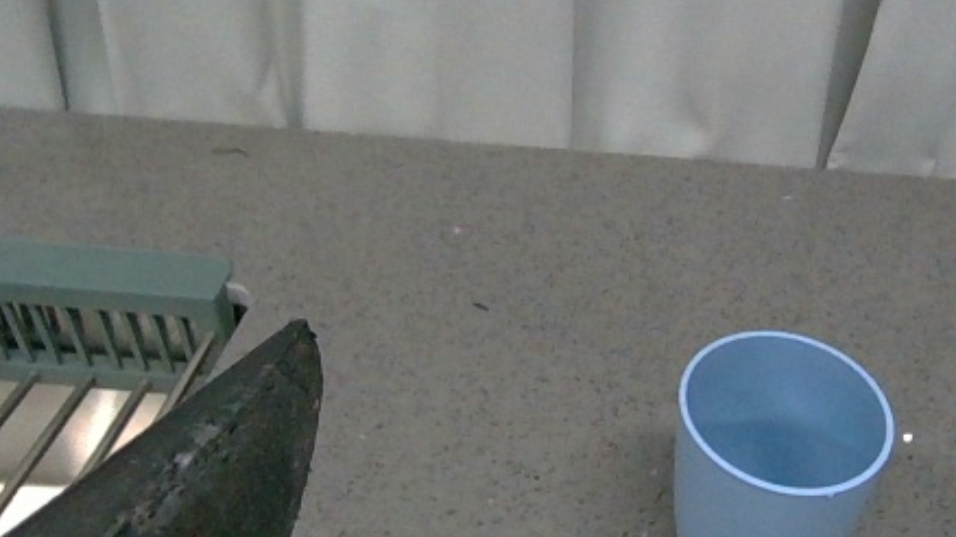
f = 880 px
<question>Distance and direction, both horizontal and vertical, from the gripper's aim to the blue cup @ (x=784, y=442), in cm? A rough figure will do.</question>
<answer>7 centimetres to the right and 21 centimetres down.</answer>
<question>How far does the hand need to go straight ahead to be even with the blue cup @ (x=784, y=442), in cm? A rough figure will do.</question>
<answer>Still 20 centimetres.</answer>
